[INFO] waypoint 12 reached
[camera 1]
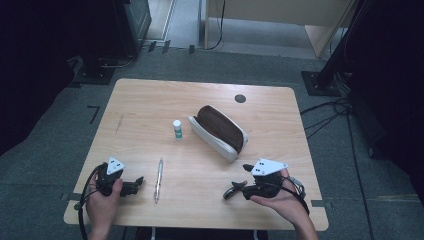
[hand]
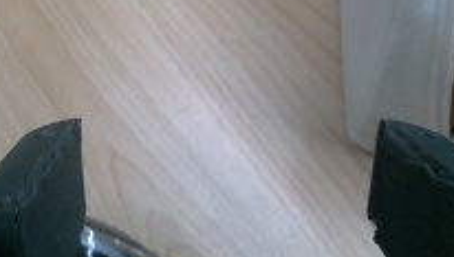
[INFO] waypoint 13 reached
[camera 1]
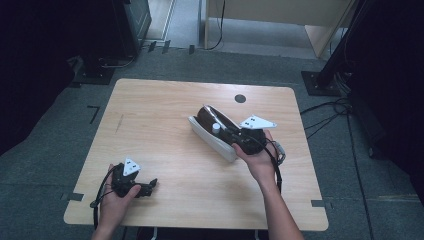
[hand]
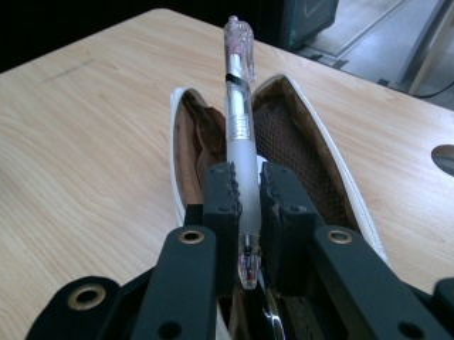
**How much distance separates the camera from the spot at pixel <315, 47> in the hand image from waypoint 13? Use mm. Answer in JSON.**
{"answer_mm": 1807}

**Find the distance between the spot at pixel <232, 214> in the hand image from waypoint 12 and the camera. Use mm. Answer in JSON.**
{"answer_mm": 186}

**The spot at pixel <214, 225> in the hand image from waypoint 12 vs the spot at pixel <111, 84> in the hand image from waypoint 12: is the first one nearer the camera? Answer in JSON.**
{"answer": true}

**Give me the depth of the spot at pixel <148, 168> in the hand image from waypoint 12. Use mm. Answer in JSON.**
{"answer_mm": 194}

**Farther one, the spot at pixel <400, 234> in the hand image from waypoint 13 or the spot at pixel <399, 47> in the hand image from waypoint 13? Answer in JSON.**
{"answer": "spot at pixel <399, 47> in the hand image from waypoint 13"}

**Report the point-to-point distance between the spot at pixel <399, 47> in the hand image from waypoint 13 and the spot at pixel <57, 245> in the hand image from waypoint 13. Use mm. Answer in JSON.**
{"answer_mm": 2084}

